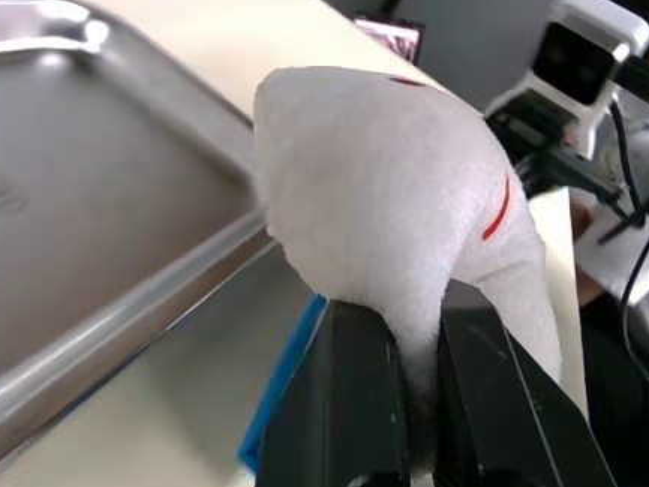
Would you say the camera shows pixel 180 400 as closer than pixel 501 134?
Yes

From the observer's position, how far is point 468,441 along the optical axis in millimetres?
61

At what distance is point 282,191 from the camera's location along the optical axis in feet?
0.289

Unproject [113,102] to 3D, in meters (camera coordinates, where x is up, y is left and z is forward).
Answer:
(0.083, 0.124, 0.347)

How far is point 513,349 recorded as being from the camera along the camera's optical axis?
0.070 meters

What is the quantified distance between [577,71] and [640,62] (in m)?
0.028

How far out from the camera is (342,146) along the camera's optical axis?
79 mm

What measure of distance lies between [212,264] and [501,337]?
0.218m

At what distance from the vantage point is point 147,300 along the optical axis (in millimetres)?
241

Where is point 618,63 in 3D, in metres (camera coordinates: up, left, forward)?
(0.083, -0.136, 0.264)

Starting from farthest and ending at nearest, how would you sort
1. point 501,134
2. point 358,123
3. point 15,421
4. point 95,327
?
1. point 501,134
2. point 95,327
3. point 15,421
4. point 358,123

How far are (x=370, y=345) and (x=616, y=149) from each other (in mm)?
325

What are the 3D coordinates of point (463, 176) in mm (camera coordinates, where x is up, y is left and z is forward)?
(10, -20, 86)

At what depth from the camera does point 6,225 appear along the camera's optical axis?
0.791 ft

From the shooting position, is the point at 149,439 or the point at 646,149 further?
the point at 646,149

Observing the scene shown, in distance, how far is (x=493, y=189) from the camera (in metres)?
0.090

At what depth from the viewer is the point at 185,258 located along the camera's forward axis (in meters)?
0.269

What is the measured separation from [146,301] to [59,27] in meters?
0.207

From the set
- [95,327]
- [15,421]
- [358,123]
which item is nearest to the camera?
[358,123]

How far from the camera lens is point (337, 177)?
79mm

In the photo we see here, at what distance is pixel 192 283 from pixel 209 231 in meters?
0.046

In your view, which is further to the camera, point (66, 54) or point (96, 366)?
point (66, 54)

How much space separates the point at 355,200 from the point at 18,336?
17.2cm
